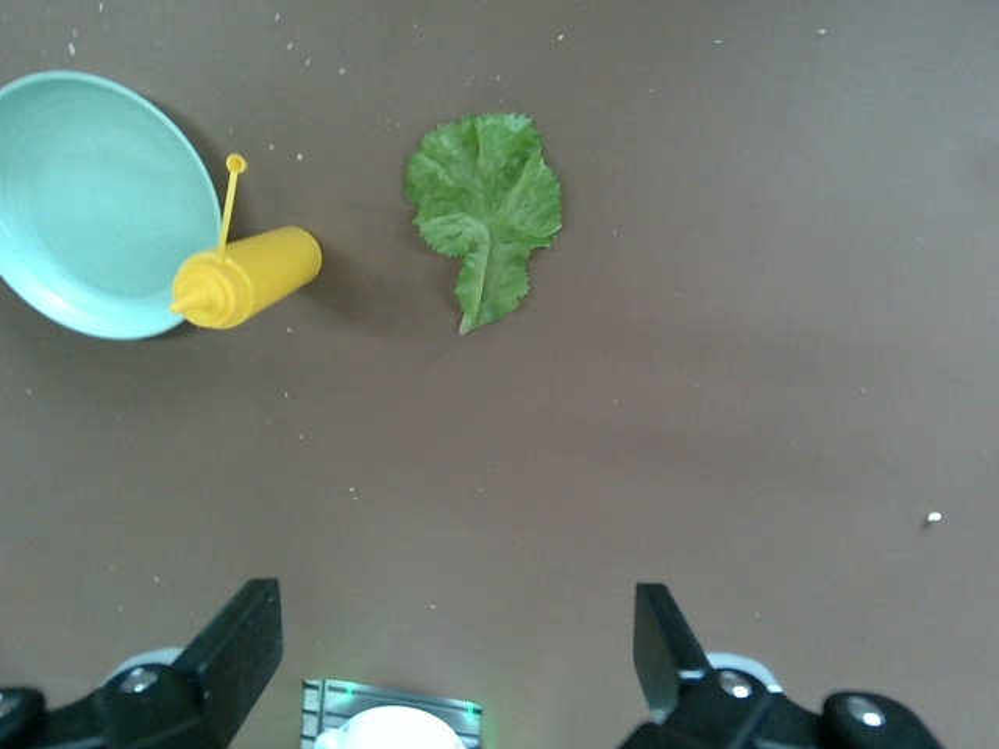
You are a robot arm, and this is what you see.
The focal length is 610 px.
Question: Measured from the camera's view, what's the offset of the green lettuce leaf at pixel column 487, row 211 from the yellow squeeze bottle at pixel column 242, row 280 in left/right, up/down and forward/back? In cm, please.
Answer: 14.4 to the right, 7.0 up, 10.7 forward

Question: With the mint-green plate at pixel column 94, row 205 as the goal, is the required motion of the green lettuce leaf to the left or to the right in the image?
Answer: left

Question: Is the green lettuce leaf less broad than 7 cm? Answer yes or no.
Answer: no

